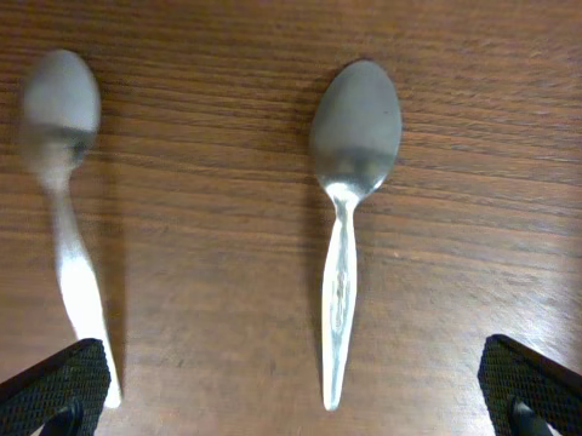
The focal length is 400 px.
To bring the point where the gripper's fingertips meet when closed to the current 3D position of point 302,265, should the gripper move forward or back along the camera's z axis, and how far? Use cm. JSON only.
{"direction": "forward", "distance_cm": 5.0}

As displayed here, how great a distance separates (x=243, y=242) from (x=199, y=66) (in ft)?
0.204

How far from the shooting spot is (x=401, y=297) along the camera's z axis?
0.480 feet

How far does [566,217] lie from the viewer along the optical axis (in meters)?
0.135

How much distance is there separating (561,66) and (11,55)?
181 millimetres

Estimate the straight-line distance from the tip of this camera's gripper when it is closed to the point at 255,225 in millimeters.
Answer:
58

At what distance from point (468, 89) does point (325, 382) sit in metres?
0.121

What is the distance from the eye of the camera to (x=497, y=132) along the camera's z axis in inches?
5.09

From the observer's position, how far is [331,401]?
0.160 metres

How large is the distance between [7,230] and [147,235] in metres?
0.054

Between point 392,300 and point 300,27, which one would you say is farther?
point 392,300

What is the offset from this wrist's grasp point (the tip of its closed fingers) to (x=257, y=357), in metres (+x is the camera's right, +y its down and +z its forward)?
(-0.014, 0.022, 0.061)

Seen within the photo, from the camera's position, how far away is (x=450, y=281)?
144mm

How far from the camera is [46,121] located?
128 millimetres

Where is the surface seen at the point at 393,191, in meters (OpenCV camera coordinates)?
(0.036, -0.009, 0.136)

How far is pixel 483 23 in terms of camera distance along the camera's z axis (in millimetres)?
122

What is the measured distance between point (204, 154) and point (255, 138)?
19 mm

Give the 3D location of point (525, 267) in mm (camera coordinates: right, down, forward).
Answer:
(85, 18, 141)

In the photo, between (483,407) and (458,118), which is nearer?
(458,118)

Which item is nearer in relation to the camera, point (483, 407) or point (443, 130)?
point (443, 130)

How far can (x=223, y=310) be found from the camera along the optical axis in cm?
15.2

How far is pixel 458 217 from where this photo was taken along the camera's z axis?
0.450ft

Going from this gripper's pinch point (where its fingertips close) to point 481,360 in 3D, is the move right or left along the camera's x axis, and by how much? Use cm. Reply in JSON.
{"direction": "right", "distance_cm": 4.6}

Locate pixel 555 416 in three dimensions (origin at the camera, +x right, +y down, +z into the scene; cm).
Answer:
(4.7, 3.5, 6.8)

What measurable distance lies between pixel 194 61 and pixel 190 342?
0.343 feet
